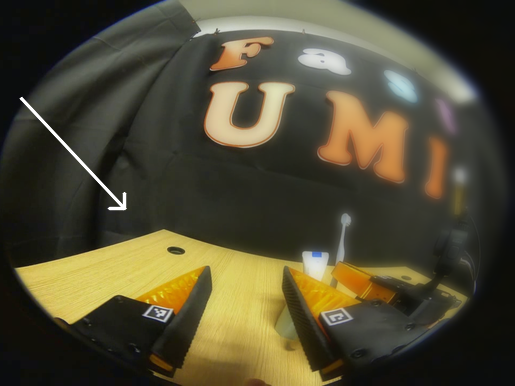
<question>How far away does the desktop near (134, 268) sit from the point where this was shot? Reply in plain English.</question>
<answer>The desktop near (134, 268) appears at a camera distance of 314 mm.</answer>
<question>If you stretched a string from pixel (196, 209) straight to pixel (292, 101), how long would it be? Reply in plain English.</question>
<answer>The 3D distance between pixel (196, 209) and pixel (292, 101) comes to 620 mm.</answer>
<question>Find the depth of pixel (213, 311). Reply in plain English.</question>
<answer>The depth of pixel (213, 311) is 260 mm.</answer>
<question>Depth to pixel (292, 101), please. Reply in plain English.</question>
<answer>Measured from the camera, pixel (292, 101) is 582 mm away.</answer>
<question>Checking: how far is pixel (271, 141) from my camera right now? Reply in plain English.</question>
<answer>Seen from the camera, pixel (271, 141) lies at a depth of 600 mm.</answer>
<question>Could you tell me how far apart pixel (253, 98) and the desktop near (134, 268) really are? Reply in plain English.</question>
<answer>The real-world distance between pixel (253, 98) and the desktop near (134, 268) is approximately 769 mm.</answer>
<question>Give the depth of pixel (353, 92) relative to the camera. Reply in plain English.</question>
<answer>Judging by eye, pixel (353, 92) is 558 mm from the camera.</answer>
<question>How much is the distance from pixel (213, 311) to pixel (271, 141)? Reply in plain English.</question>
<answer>Pixel (213, 311) and pixel (271, 141) sit about 611 mm from each other.</answer>
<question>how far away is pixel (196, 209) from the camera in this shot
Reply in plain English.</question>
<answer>Seen from the camera, pixel (196, 209) lies at a depth of 637 mm.</answer>
